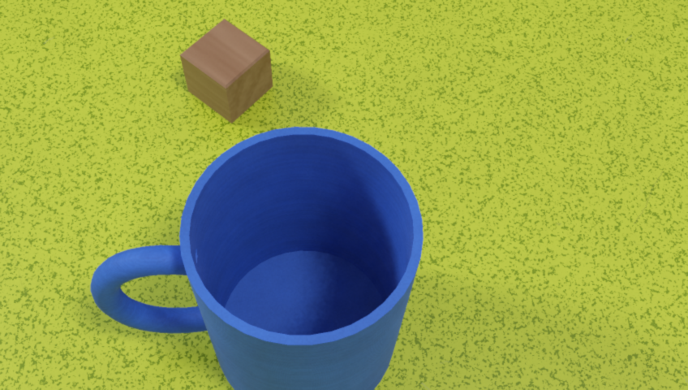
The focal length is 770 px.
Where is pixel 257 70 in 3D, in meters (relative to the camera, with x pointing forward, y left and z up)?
(0.363, 0.041, 0.059)

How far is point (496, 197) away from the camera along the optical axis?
0.360 metres

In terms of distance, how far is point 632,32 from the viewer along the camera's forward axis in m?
0.412

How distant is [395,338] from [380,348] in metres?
0.022

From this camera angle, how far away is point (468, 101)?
386 millimetres

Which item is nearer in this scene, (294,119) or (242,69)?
(242,69)

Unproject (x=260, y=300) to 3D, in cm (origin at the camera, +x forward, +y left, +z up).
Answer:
(32.7, 3.5, -4.5)

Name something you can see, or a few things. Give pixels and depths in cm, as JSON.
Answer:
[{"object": "block", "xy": [227, 70], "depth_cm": 35.4}]

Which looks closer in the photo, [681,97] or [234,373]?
[234,373]

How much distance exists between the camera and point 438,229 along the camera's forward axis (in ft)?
1.150

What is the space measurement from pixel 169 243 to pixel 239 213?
0.229 feet

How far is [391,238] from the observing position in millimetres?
282

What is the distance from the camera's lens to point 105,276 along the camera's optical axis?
252 mm

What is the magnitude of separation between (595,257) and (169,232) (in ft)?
0.631

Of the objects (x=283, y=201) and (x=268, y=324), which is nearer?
(x=283, y=201)

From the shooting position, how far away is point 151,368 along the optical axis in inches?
12.40

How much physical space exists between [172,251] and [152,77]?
16.3 cm

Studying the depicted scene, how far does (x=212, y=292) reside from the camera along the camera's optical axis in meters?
0.294
